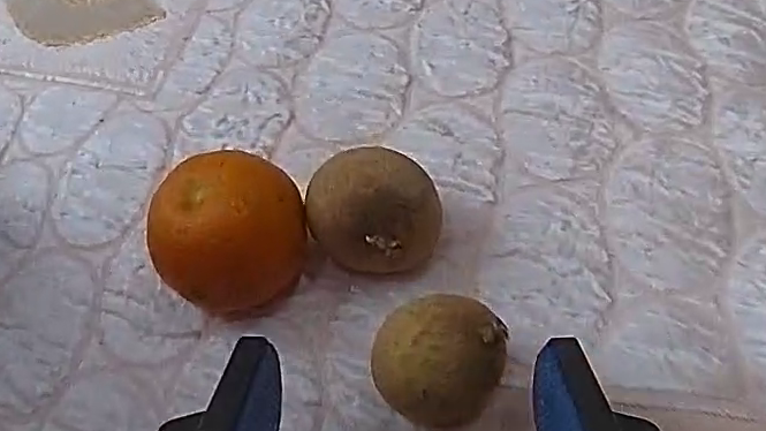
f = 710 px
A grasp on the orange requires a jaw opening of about 33 millimeters.
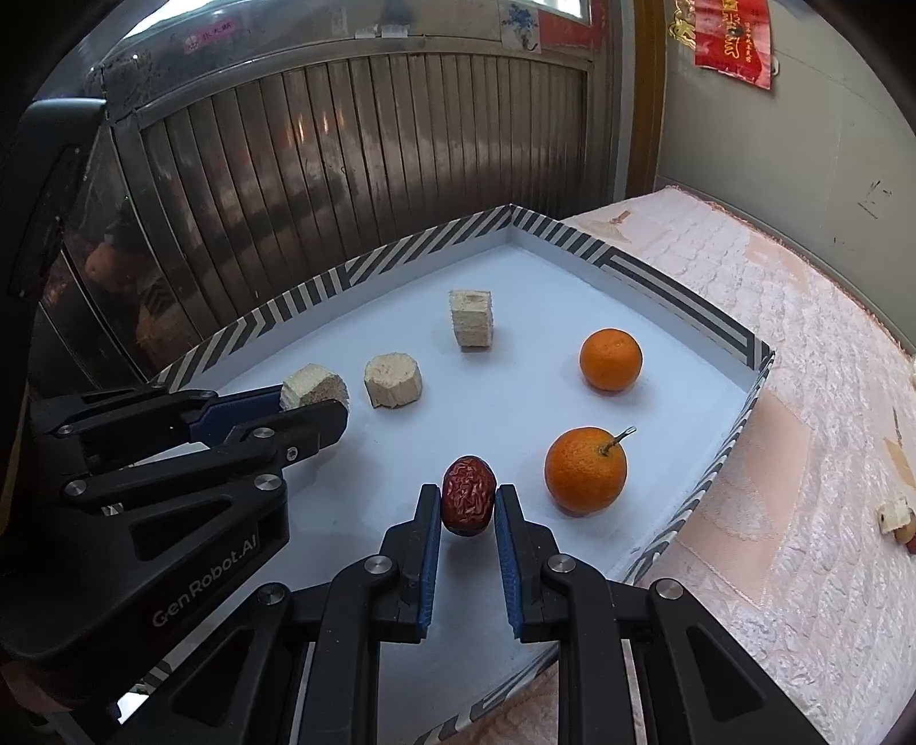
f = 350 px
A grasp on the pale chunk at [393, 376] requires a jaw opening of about 26 millimeters.
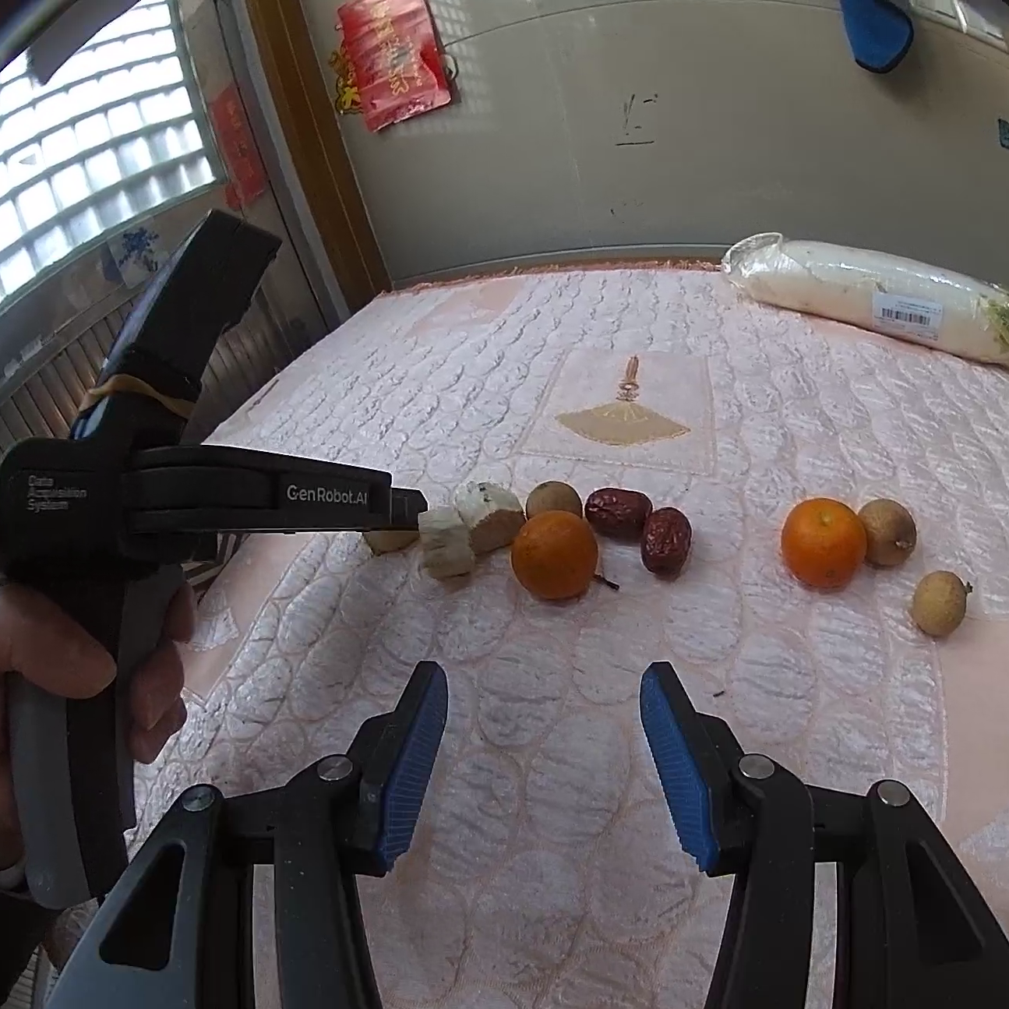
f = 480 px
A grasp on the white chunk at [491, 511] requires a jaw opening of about 24 millimeters.
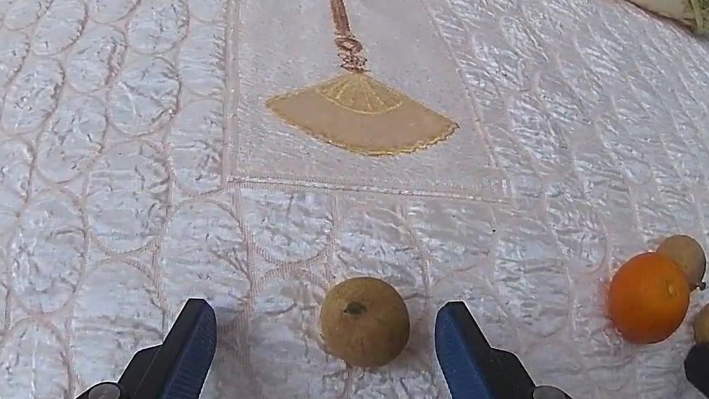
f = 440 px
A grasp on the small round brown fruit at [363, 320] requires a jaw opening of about 24 millimeters.
